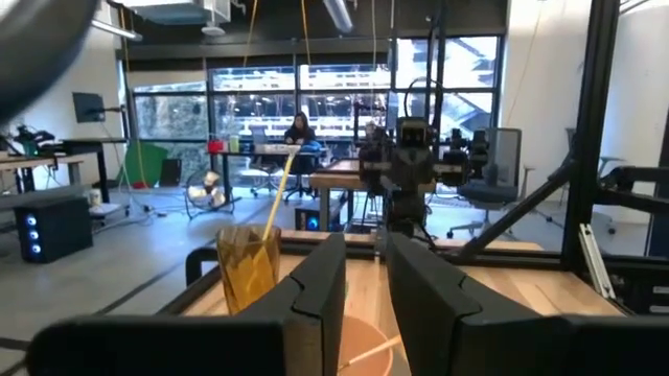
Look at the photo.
Compute the depth of the bowl at (360,339) in camera coordinates. Answer in metres. Format: JSON
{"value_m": 0.39}
Would you say the point at (405,321) sits under 0.05 meters away from the camera? Format: JSON
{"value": false}
So how far away from us is the point at (160,239) in this picture in metres? Format: JSON
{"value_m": 3.33}
I need the actual distance from the bowl at (360,339) to the point at (160,239), not the on-screen one. Answer in metres. Format: JSON
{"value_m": 3.44}
How much farther away does the point at (489,200) sit than the point at (590,193) in metres? Format: JSON
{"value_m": 2.49}
Please estimate how far the point at (489,200) lies from the point at (590,193). Answer in metres. Format: JSON
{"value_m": 2.65}
